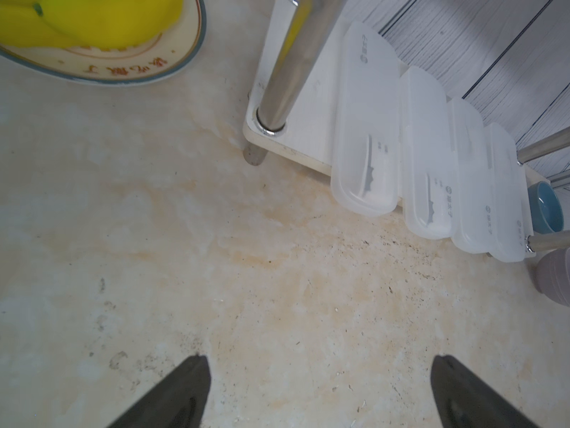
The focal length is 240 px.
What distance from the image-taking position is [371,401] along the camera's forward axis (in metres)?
0.26

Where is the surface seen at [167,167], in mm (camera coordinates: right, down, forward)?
(-110, -41, 246)

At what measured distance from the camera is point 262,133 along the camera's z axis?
0.22m

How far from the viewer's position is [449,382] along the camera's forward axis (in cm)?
6.9

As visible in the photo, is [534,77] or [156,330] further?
[534,77]

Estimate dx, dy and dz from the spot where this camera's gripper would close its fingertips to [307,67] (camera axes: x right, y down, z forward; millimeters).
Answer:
(5, -144, 69)

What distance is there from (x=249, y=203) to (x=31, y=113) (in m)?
0.18

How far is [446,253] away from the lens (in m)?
0.37

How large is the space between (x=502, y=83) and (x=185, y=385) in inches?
25.53

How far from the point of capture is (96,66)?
0.23 metres

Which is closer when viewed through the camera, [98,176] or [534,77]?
[98,176]

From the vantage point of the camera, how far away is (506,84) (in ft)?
1.42

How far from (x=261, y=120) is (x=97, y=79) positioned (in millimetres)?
137

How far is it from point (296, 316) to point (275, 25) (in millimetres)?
282

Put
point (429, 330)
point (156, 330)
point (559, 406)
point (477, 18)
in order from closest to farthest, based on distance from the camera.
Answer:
point (156, 330) < point (429, 330) < point (477, 18) < point (559, 406)

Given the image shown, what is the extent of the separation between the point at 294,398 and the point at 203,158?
24.4 cm

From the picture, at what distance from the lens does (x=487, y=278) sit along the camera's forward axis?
0.39 meters

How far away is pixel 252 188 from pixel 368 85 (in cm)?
17.2

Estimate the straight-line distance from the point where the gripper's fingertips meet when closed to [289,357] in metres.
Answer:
0.17

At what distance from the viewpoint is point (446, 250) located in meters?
0.37

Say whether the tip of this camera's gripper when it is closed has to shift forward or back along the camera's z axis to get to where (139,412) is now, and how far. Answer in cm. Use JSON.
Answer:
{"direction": "back", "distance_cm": 2.4}

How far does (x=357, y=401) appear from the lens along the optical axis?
9.88 inches

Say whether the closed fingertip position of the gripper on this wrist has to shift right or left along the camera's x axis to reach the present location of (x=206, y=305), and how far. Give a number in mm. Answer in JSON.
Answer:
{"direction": "left", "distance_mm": 83}

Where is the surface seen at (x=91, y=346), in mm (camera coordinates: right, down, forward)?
(-144, 94, 194)

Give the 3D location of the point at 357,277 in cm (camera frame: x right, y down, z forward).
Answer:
(9.3, 7.6, 29.2)

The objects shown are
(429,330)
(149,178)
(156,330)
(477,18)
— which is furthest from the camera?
(477,18)

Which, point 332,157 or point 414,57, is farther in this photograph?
point 414,57
